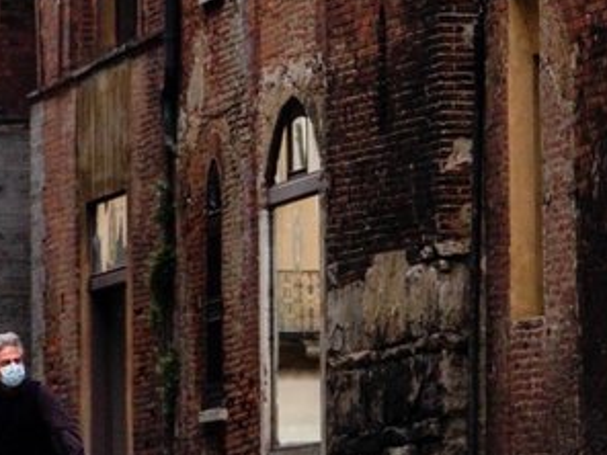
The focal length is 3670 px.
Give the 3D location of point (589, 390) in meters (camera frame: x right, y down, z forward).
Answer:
(1.95, 1.11, 25.02)

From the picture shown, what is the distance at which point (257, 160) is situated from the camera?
1267 inches

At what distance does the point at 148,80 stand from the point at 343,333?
288 inches

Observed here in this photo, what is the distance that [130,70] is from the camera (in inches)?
1449

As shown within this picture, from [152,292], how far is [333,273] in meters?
6.03

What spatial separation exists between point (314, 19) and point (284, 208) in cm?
184

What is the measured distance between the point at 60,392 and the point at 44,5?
437 centimetres

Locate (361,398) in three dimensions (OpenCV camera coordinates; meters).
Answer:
(0.46, 1.34, 28.74)

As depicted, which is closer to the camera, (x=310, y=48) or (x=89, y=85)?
(x=310, y=48)

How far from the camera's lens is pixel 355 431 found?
2886cm

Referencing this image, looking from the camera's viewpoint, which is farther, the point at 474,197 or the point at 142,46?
the point at 142,46

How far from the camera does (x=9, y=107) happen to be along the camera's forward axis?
43.2 m

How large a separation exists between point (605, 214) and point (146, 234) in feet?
38.7

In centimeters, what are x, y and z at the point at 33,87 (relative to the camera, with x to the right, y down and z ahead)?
(-320, -167, 4359)

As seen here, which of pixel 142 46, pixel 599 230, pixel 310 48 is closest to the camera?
pixel 599 230

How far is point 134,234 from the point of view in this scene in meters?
36.4

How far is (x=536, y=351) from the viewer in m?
26.0

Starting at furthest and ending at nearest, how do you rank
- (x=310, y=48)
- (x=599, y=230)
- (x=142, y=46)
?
1. (x=142, y=46)
2. (x=310, y=48)
3. (x=599, y=230)

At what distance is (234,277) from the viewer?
32992 millimetres

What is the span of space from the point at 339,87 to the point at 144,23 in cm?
693

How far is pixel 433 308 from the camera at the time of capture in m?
27.4

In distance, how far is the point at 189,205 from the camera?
34528mm
